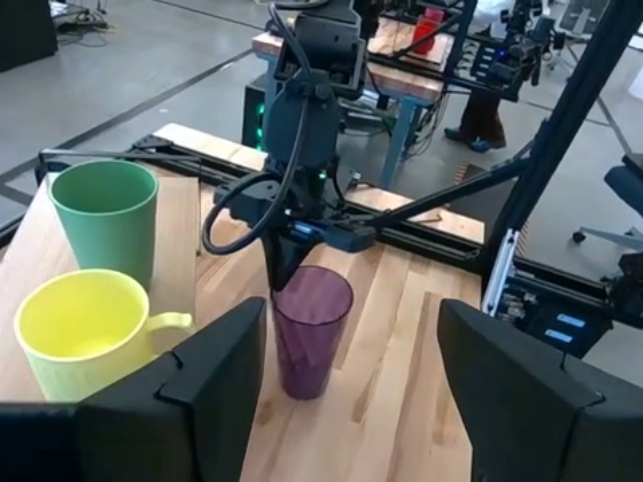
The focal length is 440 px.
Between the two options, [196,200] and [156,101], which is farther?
[156,101]

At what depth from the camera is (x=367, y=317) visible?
26.60 inches

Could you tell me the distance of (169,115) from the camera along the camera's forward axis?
9.550ft

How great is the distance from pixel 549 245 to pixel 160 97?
2.767m

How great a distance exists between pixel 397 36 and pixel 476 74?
38.5cm

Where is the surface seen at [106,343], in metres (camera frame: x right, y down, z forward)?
(-0.176, 0.084, 0.352)

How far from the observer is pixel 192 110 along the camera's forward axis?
3025 millimetres

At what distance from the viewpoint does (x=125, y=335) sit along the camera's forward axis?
34.6cm

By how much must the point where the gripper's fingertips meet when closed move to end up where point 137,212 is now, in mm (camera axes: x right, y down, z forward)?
(-164, -44, 253)

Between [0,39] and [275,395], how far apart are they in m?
3.449

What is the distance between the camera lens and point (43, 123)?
2547mm

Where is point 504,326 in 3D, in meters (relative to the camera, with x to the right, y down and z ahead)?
(0.037, 0.017, 0.088)

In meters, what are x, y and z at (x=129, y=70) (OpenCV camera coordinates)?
(-1.492, -1.325, 3.346)

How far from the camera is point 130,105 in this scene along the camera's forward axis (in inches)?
115.23

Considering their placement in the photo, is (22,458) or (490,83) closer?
(22,458)

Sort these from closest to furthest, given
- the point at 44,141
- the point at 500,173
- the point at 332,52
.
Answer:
the point at 332,52 < the point at 500,173 < the point at 44,141

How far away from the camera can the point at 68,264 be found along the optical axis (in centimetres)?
45.5

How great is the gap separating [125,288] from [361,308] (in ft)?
1.375

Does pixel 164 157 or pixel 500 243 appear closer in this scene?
pixel 500 243

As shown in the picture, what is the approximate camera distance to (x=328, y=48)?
1.242 feet

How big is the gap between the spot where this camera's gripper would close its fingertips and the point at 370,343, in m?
0.549

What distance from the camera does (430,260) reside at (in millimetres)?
813

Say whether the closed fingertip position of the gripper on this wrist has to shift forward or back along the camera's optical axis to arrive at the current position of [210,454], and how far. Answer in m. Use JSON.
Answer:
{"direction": "back", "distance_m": 0.043}

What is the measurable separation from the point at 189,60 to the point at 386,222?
3.513 metres

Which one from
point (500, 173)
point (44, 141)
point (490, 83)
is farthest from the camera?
point (44, 141)

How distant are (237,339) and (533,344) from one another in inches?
2.14

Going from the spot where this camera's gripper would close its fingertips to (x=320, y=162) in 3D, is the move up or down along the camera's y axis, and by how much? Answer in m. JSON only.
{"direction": "up", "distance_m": 0.091}
